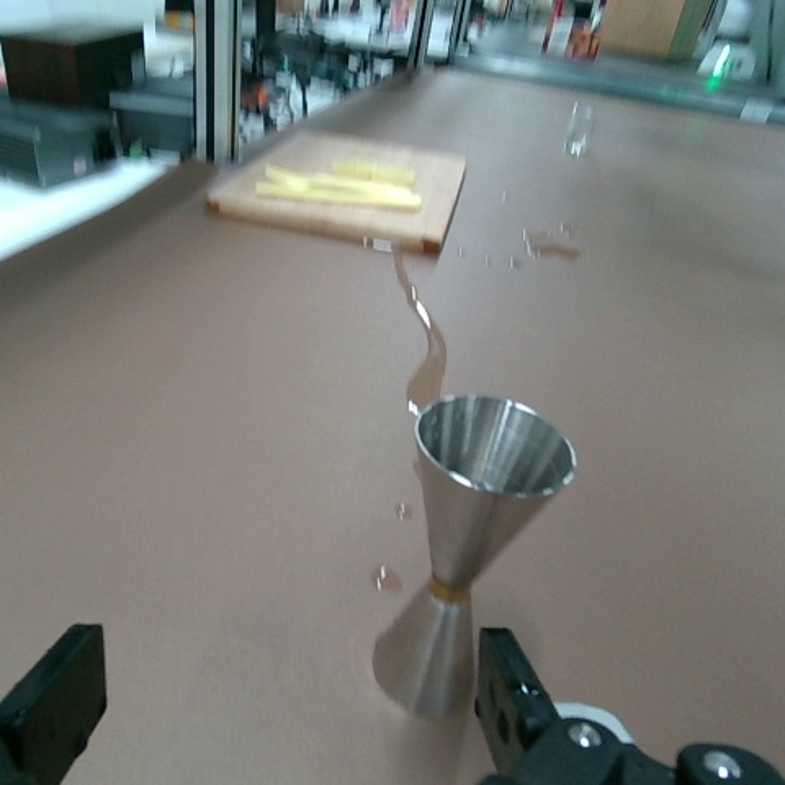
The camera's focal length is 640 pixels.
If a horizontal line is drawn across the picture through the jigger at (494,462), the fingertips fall below it.
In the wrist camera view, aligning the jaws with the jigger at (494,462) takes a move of 62 millimetres to the right and 38 millimetres up.
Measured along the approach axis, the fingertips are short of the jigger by 46 millimetres.
